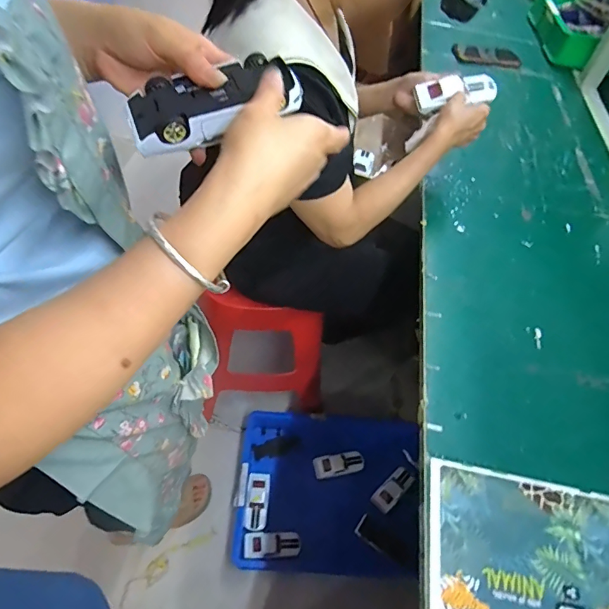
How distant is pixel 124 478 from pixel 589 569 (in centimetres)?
46.4

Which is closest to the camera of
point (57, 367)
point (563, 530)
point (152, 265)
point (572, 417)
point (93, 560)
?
point (57, 367)

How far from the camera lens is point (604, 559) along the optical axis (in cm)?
44.3

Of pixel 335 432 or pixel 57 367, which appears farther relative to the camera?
pixel 335 432

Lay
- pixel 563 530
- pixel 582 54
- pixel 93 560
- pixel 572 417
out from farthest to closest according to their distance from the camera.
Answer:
1. pixel 582 54
2. pixel 93 560
3. pixel 572 417
4. pixel 563 530

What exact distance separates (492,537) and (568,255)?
48.2cm

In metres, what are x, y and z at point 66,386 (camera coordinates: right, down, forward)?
(-0.117, 0.040, 0.217)

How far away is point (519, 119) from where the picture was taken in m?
0.987

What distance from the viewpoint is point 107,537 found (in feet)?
3.271

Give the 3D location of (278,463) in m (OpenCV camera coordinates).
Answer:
(-0.070, 0.433, 1.203)

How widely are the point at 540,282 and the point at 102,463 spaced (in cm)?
63.1

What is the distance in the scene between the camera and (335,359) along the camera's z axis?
1.386m

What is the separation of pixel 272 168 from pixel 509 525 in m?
0.433

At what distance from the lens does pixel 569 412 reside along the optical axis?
553 millimetres

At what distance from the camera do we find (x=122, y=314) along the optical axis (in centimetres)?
22.6

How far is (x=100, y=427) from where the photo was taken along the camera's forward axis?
1.214 feet

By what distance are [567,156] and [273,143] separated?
865 millimetres

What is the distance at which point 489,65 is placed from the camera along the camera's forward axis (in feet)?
3.688

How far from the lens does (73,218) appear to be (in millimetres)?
319

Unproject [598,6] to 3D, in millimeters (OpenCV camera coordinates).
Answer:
(799, -811, 1202)

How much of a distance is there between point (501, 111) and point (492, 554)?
931 mm

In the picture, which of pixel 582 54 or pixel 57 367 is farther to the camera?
pixel 582 54

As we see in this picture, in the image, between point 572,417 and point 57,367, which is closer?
point 57,367
